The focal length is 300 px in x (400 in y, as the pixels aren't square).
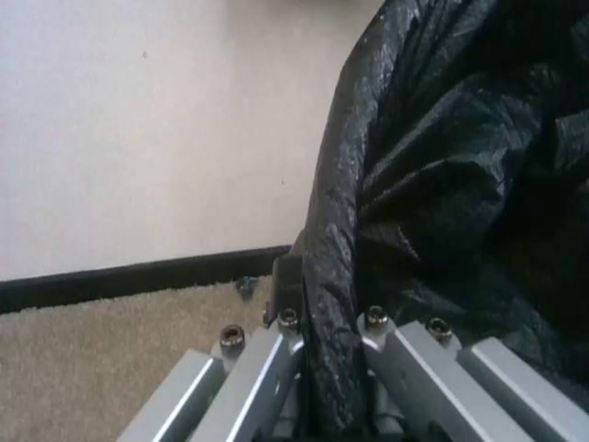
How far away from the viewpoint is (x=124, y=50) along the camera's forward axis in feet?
1.17

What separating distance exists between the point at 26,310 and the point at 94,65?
0.37 meters

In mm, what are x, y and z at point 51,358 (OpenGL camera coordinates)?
(-383, -161, -469)

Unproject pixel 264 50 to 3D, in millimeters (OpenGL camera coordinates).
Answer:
(-38, 173, -398)

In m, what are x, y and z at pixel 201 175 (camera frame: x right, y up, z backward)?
(-0.145, 0.056, -0.473)

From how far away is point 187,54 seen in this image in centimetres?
37.5

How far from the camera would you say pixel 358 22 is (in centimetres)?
40.7

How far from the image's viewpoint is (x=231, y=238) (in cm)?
55.6

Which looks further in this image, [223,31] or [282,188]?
[282,188]

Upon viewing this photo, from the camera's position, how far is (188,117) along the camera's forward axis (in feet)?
1.37

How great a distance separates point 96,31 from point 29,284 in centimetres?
35.7

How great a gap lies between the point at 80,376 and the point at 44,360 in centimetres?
6.4

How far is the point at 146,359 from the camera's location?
1.592 feet

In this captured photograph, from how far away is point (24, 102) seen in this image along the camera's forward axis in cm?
35.9

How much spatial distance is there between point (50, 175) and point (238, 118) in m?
0.27

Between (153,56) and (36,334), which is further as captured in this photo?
(36,334)

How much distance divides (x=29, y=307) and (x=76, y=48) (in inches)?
14.53

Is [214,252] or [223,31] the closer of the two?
[223,31]

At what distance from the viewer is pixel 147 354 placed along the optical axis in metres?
0.49

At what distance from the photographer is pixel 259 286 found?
0.59 meters

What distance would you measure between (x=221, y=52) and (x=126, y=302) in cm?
37.8
